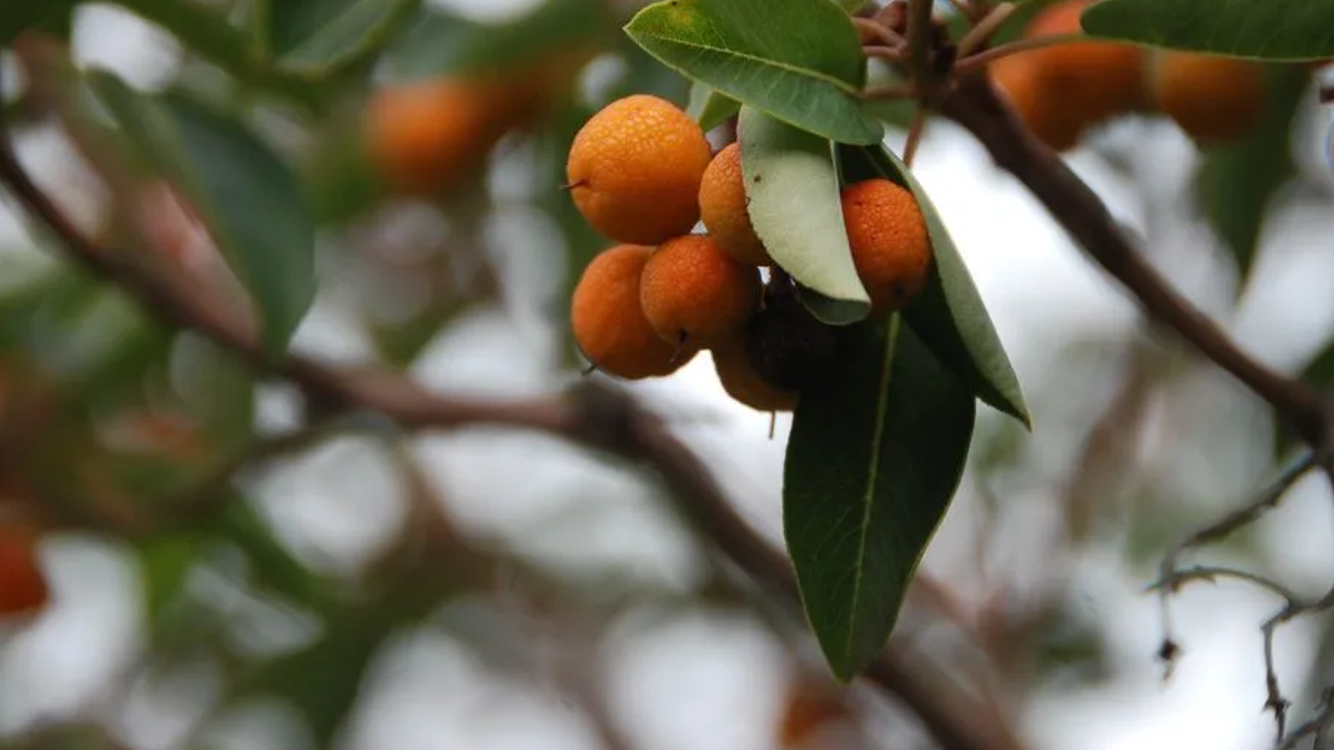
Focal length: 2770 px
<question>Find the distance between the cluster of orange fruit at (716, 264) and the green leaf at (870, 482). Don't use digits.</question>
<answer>one inch</answer>
